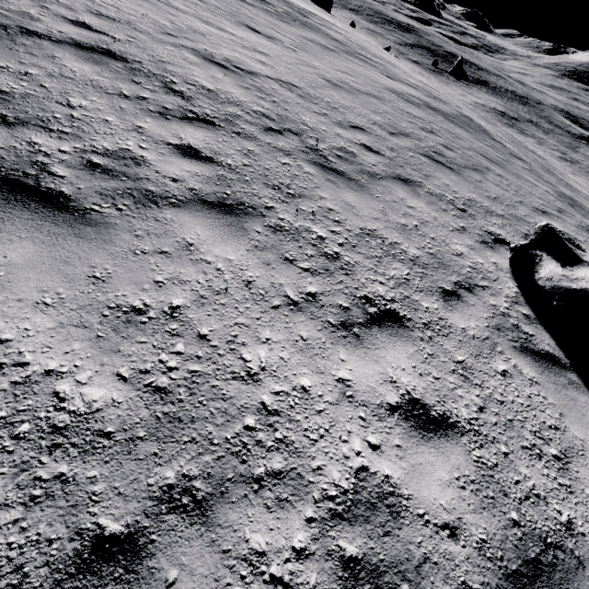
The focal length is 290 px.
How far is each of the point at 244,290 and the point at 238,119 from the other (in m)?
3.88

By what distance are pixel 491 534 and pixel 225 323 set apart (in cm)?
248

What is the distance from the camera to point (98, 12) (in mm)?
6109

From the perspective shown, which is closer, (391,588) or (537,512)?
(391,588)

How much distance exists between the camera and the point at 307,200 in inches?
167

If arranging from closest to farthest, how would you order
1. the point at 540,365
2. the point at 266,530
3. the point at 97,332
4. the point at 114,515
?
the point at 114,515 < the point at 266,530 < the point at 97,332 < the point at 540,365

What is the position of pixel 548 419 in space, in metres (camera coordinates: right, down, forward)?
(2.61, 1.28, 3.02)

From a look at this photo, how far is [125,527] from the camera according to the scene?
1.50m

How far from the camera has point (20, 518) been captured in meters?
1.40

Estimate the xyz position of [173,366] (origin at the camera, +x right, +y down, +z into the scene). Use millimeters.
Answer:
(-858, 512, 2088)

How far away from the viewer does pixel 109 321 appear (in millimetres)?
2131

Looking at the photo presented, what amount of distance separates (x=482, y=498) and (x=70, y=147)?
5.04 meters

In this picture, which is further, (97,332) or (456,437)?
(456,437)

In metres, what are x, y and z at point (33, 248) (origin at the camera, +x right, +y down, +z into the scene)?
(-2.02, -0.35, 2.29)

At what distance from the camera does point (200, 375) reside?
2.11 meters

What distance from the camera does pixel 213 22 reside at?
9070 mm

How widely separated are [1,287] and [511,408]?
444 cm

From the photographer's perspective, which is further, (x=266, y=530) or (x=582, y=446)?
(x=582, y=446)

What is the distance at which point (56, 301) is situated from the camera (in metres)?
2.09

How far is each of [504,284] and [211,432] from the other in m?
4.84

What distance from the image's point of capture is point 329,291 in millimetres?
3172

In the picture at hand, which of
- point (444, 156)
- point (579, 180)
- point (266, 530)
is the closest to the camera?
point (266, 530)

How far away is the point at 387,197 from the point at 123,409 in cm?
500
